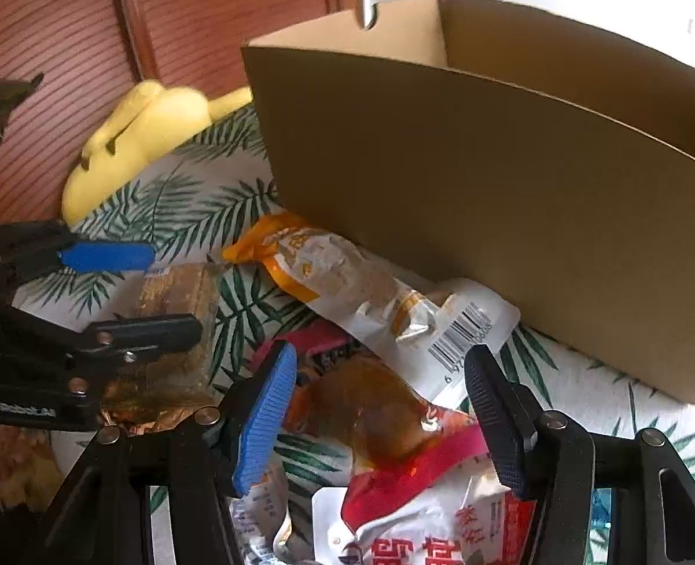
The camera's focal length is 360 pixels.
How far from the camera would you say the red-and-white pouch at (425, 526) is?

Approx. 117 mm

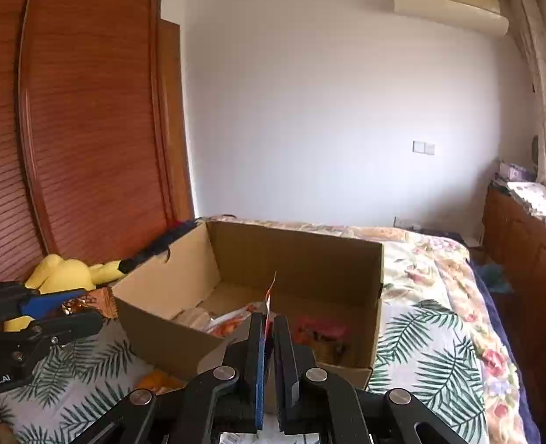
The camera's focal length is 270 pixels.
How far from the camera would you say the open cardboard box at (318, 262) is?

Approx. 414 mm

